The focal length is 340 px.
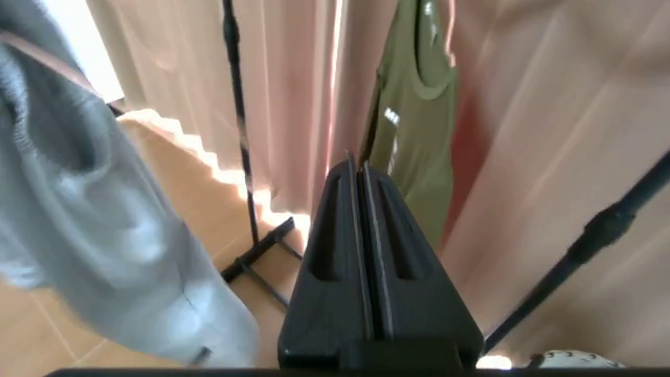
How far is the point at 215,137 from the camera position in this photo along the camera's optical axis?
1.270m

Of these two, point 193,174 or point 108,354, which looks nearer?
point 108,354

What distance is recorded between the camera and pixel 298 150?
0.978 meters

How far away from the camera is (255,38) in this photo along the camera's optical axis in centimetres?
85.9

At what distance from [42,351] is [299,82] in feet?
3.584

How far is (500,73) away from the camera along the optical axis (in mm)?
554

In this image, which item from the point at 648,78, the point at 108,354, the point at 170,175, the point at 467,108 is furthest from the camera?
the point at 170,175

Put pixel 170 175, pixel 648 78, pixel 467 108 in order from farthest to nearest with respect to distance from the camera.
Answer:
pixel 170 175, pixel 467 108, pixel 648 78

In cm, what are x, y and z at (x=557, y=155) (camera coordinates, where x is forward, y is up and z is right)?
(58.2, 5.5, 38.7)

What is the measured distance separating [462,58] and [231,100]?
73.2 cm

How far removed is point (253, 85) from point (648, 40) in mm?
836

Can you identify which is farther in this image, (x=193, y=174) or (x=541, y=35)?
(x=193, y=174)

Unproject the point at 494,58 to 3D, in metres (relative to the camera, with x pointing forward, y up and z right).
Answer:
(0.542, 0.207, 0.260)

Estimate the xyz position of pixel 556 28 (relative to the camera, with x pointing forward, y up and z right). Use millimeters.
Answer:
(479, 225, 318)

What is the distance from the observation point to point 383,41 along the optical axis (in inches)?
24.69

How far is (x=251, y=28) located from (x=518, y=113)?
640 mm

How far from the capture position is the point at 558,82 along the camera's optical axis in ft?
1.693

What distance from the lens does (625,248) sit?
1.968 feet

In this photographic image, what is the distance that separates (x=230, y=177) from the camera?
1.410m

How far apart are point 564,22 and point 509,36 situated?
70mm

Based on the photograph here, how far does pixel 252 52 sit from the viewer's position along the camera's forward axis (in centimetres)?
89.5

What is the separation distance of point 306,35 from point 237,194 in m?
0.835

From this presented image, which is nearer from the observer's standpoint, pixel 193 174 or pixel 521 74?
pixel 521 74
